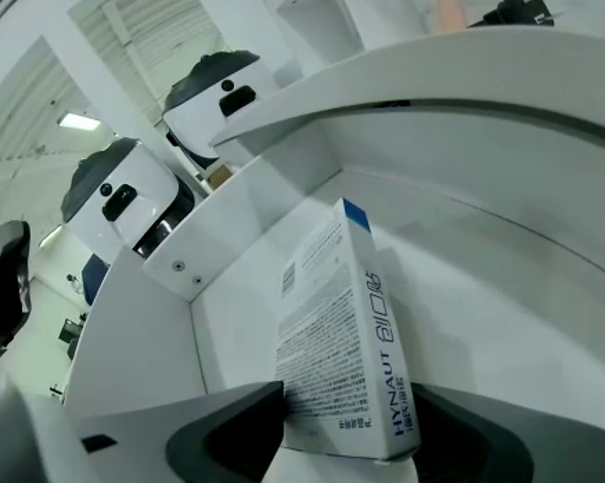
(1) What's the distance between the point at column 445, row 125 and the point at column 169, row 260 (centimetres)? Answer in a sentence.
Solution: The distance separating the point at column 445, row 125 and the point at column 169, row 260 is roughly 31.0 cm.
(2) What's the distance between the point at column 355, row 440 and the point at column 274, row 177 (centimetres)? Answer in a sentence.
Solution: The distance separating the point at column 355, row 440 and the point at column 274, row 177 is roughly 27.4 cm.
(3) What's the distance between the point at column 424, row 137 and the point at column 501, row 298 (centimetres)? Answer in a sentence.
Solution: The distance separating the point at column 424, row 137 and the point at column 501, row 298 is roughly 13.8 cm.
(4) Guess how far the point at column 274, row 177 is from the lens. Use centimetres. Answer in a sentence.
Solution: From where the picture was taken, the point at column 274, row 177 is about 27.4 cm away.
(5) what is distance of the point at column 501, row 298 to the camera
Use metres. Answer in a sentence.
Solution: The range from the camera to the point at column 501, row 298 is 0.089 m.
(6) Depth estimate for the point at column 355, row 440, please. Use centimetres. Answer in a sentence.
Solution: Along the camera's viewing axis, the point at column 355, row 440 is 4.7 cm out.
